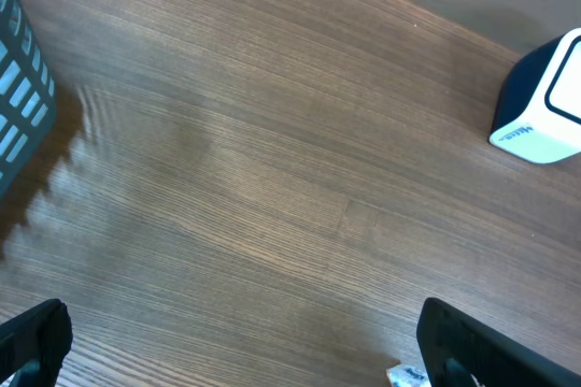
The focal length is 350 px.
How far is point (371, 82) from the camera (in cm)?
41.5
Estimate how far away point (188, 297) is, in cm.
33.9
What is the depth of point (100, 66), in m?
0.37
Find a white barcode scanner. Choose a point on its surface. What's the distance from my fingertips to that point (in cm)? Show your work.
Where the fingertips would meet: pixel (240, 318), depth ≈ 9.5 cm
White barcode scanner: pixel (541, 114), depth ≈ 37.0 cm
Forward = object depth - fingertip depth = 37.0 - 9.5 = 27.5 cm
Right of the fingertips ≈ 32.0 cm
Down from the fingertips ≈ -12.0 cm
Straight-line distance = √(forward² + right² + down²) = √(27.5² + 32.0² + (-12.0)²) = 43.9 cm
